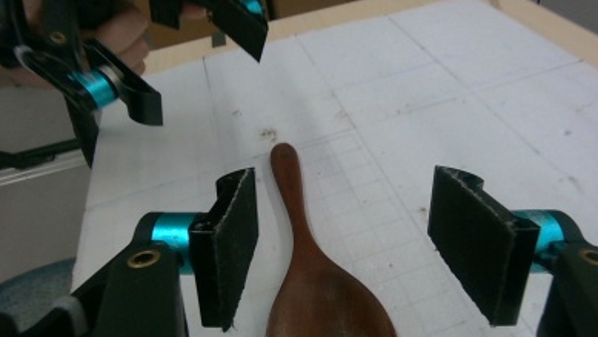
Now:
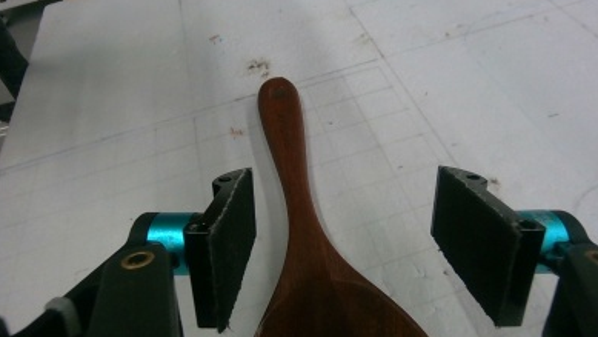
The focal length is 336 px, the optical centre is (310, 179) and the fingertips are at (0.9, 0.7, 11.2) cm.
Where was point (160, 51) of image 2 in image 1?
[197, 122]
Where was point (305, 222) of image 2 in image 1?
[303, 235]
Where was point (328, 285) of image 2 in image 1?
[317, 273]
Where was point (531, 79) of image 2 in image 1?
[451, 142]
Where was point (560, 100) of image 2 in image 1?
[469, 156]
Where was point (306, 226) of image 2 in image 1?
[304, 238]
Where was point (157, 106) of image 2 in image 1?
[198, 162]
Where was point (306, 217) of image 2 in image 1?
[304, 233]
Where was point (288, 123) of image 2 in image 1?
[291, 174]
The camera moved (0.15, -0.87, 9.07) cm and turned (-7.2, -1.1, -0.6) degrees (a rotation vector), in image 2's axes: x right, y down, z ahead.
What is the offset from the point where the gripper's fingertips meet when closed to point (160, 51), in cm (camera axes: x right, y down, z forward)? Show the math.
In image 1: (197, 122)
Lens distortion: small
With the camera's turn undone = (197, 122) rotated by (7.2, 1.1, 0.6) degrees = (202, 77)
Shift in x = 202 - 160 = 42 px
Pixels from centre = 202 - 310 = -108 px
Depth = (focal length * move right - pixels from centre * move ahead) / shift = (336 * 0.15 - (-108) * 9.07) / 42 = (50.4 - (-979.56)) / 42 = 1029.96 / 42 = 24.5 cm
Right of the camera: about -11.1 cm
Down from the camera: about -9.4 cm
From the fingertips = (right, down, depth) - fingertips = (-11.1, -9.4, 24.5) - (0.9, 0.7, 11.2) = (-12.0, -10.1, 13.3) cm
Between the fingers? no
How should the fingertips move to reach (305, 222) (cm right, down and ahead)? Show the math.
In image 1: (303, 235)
Lens distortion: small
With the camera's turn undone = (303, 235) rotated by (7.2, 1.1, 0.6) degrees = (309, 192)
Shift in y = 192 - 222 = -30 px
Pixels from centre = 192 - 179 = 13 px
Depth = (focal length * move down - pixels from centre * move ahead) / shift = (336 * (-0.87) - 13 * 9.07) / (-30) = (-292.32 - 117.91) / (-30) = -410.23 / (-30) = 13.7 cm
Right of the camera = (x - centre x) * depth / focal length = (305 - 310) * 13.7 / 336 = -0.2 cm
Down from the camera = (y - centre y) * depth / focal length = (222 - 179) * 13.7 / 336 = 1.8 cm
From the fingertips = (right, down, depth) - fingertips = (-0.2, 1.8, 13.7) - (0.9, 0.7, 11.2) = (-1.1, 1.1, 2.5) cm
Between the fingers? no
